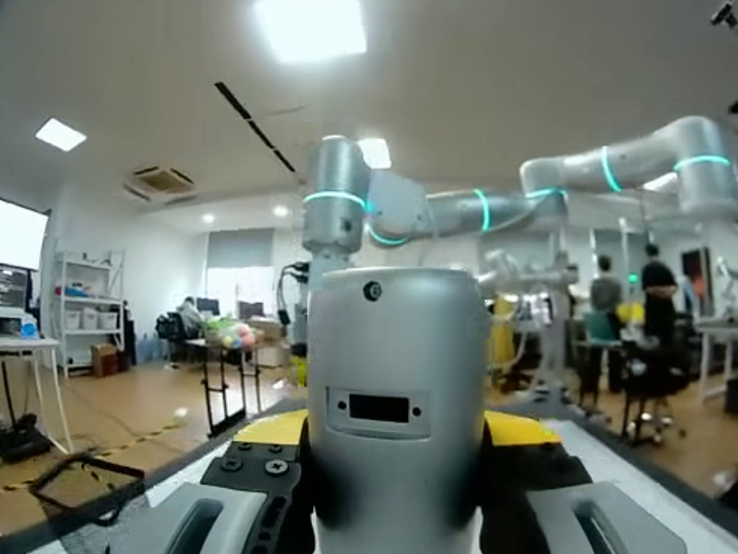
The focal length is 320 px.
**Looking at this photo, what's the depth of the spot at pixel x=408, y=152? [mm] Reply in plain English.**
The spot at pixel x=408, y=152 has a depth from the camera of 3227 millimeters.

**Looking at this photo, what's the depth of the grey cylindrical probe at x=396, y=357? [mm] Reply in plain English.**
The grey cylindrical probe at x=396, y=357 has a depth from the camera of 71 millimeters.

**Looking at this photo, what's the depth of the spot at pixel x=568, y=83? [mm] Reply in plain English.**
The spot at pixel x=568, y=83 has a depth from the camera of 1758 millimeters.

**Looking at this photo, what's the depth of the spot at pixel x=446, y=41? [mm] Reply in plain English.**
The spot at pixel x=446, y=41 has a depth from the camera of 1629 millimeters.

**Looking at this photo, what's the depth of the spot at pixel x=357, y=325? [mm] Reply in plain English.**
The spot at pixel x=357, y=325 has a depth from the camera of 74 millimeters.

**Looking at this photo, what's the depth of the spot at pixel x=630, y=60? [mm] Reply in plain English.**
The spot at pixel x=630, y=60 has a depth from the camera of 1263 millimeters.

